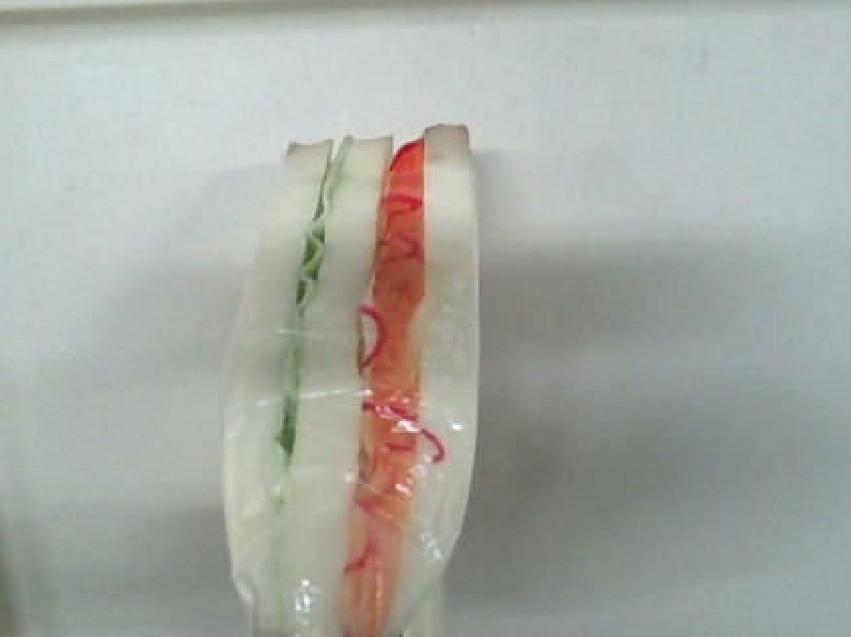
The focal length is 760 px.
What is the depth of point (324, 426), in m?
0.147
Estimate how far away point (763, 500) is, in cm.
25.9
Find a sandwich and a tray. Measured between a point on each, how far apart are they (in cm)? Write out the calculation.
Sandwich: at (353, 396), depth ≈ 14.9 cm
Tray: at (744, 296), depth ≈ 23.9 cm
Offset across the image ≈ 12.2 cm
Depth offset = 23.9 - 14.9 = 9.0 cm
Total distance = √(offset across the image² + depth offset²) = √(12.2² + 9.0²) = 15.2 cm
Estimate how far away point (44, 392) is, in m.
0.236
